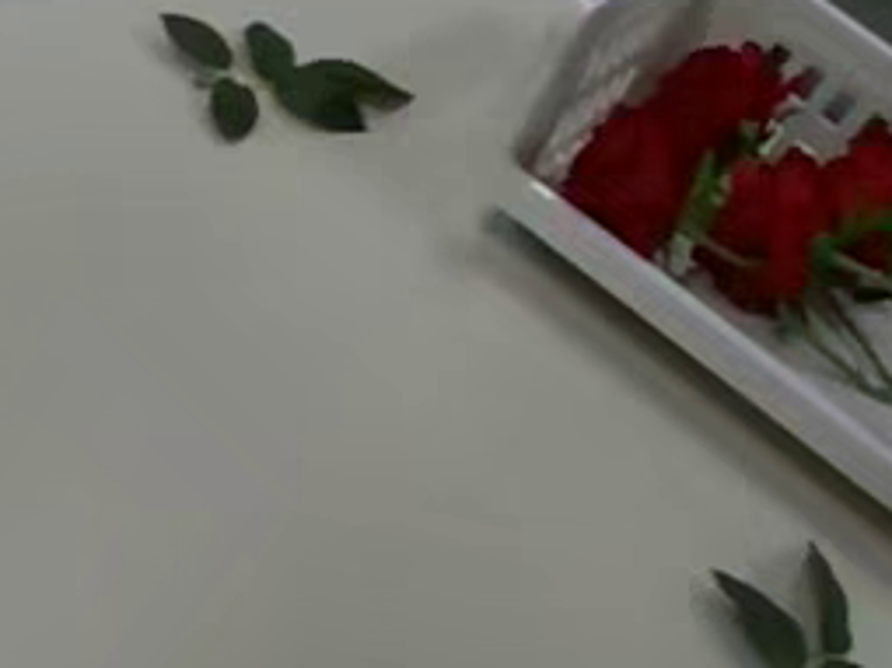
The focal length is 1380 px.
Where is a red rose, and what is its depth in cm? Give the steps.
Location: (771, 218)
Edges: (739, 306), (801, 150)
Apparent size = sqrt((801 - 739)^2 + (306 - 150)^2) = 168 px
Real size ≈ 8.9 cm
Distance = focal length * real size / apparent size = 1380 * 8.9 / 168 = 73.1 cm
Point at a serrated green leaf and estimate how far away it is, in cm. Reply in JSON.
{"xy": [827, 599], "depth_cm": 64.8}
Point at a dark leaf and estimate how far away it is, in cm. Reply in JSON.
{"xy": [771, 631], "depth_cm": 61.2}
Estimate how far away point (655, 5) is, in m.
0.785
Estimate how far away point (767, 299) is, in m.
0.749
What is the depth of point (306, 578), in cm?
54.1
